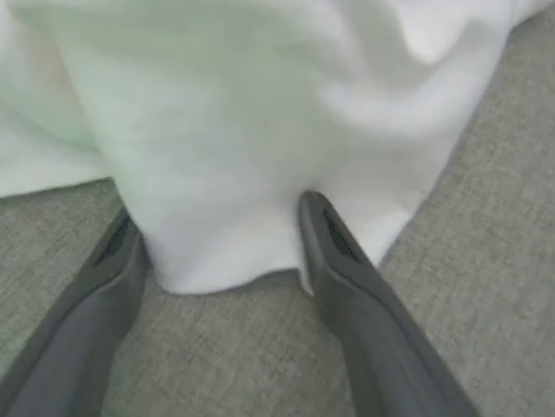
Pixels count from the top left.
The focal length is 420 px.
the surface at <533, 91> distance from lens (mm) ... 134
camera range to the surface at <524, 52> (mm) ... 140
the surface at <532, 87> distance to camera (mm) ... 134
